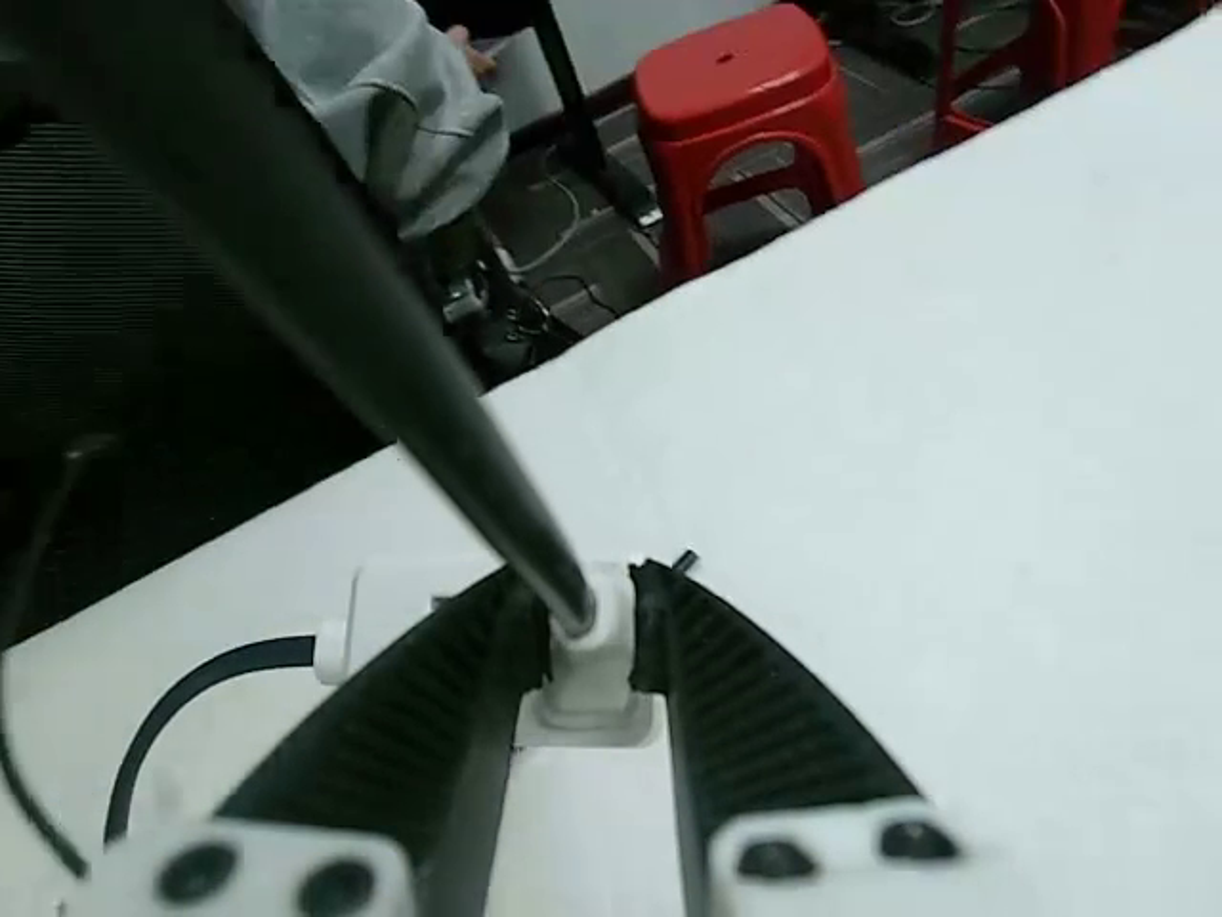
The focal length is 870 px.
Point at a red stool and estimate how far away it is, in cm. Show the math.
Pixel: (749, 81)
Edges: (653, 168), (845, 102)
Apparent size = √((845 − 653)² + (168 − 102)²) = 203 px
Actual size ≈ 24.3 cm
Distance from the camera = focal length × actual size ÷ apparent size = 870 × 24.3 ÷ 203 = 104.1 cm
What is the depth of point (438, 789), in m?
0.09
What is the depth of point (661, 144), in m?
1.09
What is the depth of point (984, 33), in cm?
157.7
